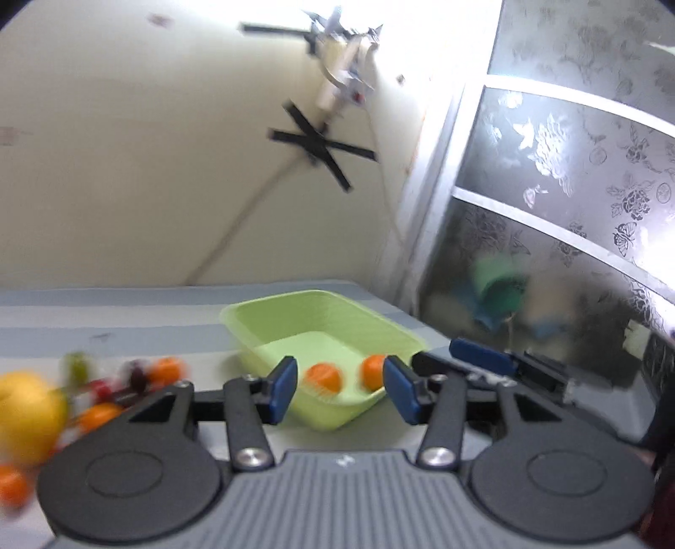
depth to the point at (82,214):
305 mm
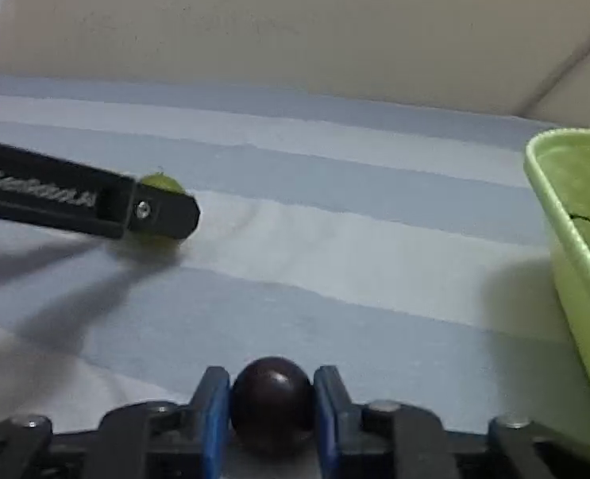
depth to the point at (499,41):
385 mm
